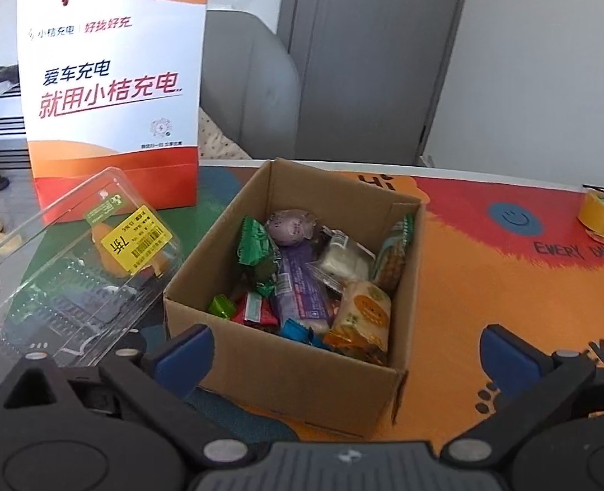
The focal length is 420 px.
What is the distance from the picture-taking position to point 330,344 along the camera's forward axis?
26.9 centimetres

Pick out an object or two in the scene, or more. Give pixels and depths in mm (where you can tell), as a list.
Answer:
- clear plastic clamshell [45, 280]
- smooth paper bag [112, 89]: 373 mm

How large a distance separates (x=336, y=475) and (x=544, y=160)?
1.466 meters

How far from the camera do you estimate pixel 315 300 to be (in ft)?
1.097

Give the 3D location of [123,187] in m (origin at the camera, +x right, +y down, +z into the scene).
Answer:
(-0.161, -0.050, 0.349)

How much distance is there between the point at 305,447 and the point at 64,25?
1.373 ft

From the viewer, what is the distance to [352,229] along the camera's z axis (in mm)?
405

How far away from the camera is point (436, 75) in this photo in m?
1.952

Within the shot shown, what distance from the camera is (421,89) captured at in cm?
199.9

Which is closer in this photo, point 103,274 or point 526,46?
point 103,274

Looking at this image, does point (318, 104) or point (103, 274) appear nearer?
point (103, 274)

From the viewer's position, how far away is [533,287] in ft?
1.469

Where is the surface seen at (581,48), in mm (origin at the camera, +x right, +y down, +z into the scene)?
(868, -621, 985)

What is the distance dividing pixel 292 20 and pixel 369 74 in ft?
1.560

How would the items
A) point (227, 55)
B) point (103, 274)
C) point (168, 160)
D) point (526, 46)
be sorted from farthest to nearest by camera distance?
point (526, 46), point (227, 55), point (168, 160), point (103, 274)

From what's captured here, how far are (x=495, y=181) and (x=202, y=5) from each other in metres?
0.552

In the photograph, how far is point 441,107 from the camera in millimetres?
1991

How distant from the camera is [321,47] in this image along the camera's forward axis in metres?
1.817
